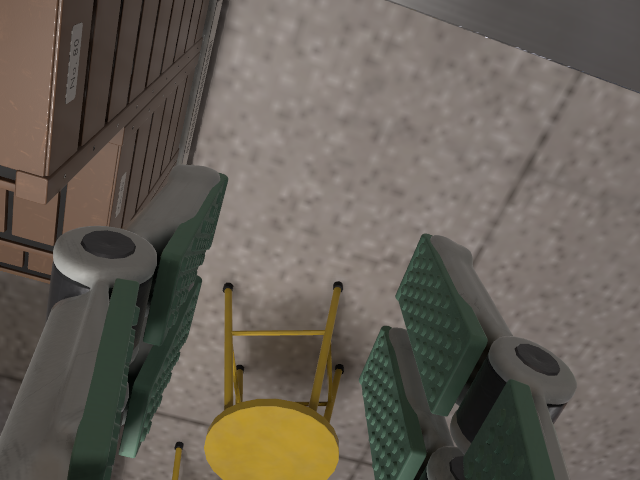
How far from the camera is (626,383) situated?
177.8cm

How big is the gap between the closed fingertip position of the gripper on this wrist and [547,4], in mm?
352

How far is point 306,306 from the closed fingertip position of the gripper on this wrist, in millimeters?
1527

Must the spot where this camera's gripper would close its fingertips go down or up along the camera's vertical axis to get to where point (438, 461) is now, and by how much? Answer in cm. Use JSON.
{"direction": "down", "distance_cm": 2.6}

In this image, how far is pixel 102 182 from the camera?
0.77 meters

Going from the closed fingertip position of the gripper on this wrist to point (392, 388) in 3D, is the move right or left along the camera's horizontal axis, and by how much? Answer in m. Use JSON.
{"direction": "right", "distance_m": 0.023}

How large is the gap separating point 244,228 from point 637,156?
40.65 inches

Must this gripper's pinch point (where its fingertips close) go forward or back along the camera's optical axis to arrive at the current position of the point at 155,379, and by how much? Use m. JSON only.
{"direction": "back", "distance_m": 0.024}

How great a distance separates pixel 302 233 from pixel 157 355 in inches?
55.41

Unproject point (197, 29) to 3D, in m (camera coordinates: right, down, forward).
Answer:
(-0.231, -0.397, 1.037)

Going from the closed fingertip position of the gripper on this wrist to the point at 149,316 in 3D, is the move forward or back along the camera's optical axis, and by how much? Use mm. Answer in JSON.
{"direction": "back", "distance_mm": 35}

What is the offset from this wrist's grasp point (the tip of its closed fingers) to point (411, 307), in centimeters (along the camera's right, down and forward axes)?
(2.8, -0.3, 0.1)

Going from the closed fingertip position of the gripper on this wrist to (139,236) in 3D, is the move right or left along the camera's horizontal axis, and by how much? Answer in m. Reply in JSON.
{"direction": "left", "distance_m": 0.026}

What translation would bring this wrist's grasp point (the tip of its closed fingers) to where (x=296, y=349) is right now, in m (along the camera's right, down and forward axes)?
(-0.069, 0.326, 1.603)

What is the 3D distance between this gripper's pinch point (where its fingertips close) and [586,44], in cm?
36.7

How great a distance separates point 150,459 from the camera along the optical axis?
2025 millimetres

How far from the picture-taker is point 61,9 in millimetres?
439

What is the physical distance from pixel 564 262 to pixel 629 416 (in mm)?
707

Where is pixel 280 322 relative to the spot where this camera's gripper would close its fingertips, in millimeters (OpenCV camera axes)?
(-115, 233, 1549)

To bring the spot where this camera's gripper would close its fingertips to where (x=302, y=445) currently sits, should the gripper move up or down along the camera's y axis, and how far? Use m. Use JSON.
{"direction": "down", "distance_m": 0.459}
